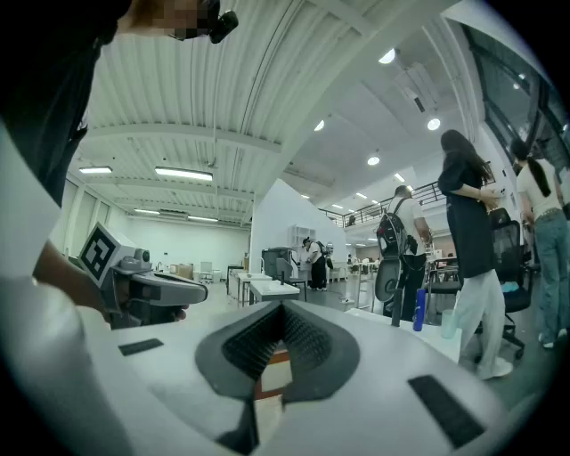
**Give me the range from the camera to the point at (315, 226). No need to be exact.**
4.63 metres

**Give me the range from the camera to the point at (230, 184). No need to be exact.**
3.10 metres

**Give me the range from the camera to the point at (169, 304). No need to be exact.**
0.13 metres

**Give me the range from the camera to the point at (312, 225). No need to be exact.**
4.56 metres

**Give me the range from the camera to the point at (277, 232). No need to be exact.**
3.76 metres

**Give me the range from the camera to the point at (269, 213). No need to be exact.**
3.74 metres

